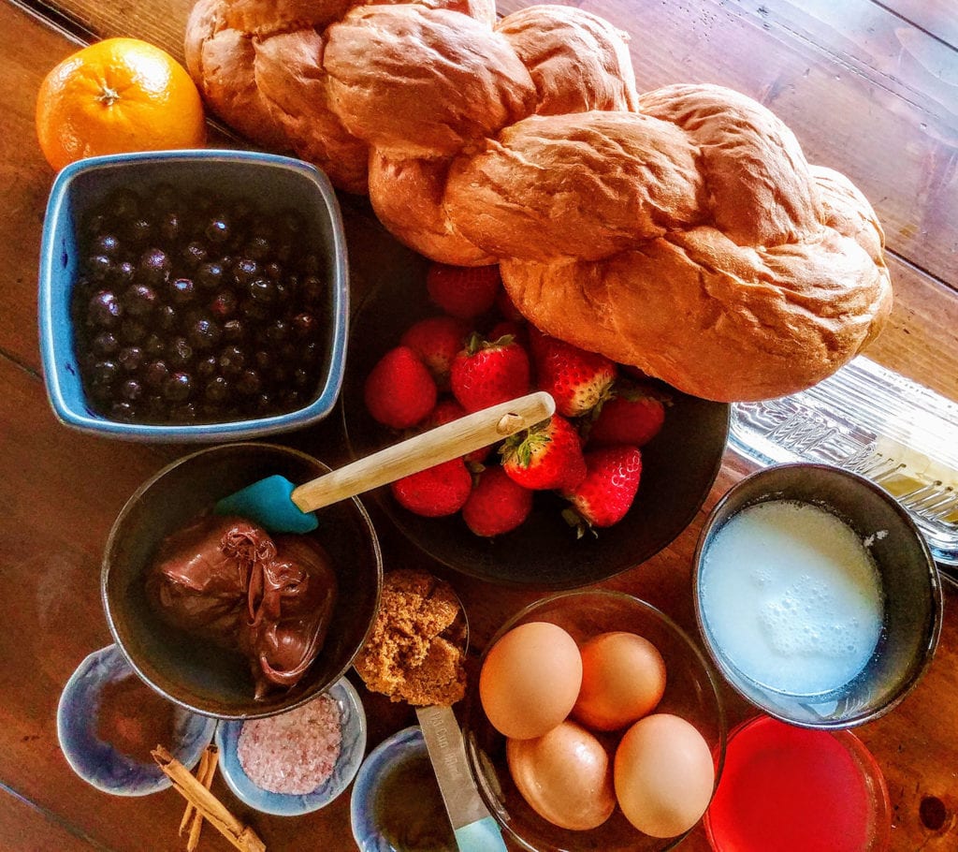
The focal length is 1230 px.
| measured distance the dark round bowl at x=546, y=527 to the orange at x=117, y=104 | 0.296 m |
| the orange z distance from camera | 0.579 m |
| d(the pile of blueberry at x=196, y=309, the small blue bowl at x=188, y=175) | 0.063 m |
| camera range to the pile of blueberry | 0.576 m |
| the blue silicone spatula vs the dark round bowl at x=546, y=527 farther | The dark round bowl |
| viewer distance to the spot at x=228, y=76 | 0.584 m |
| the small blue bowl at x=188, y=175 depth value | 0.577 m |
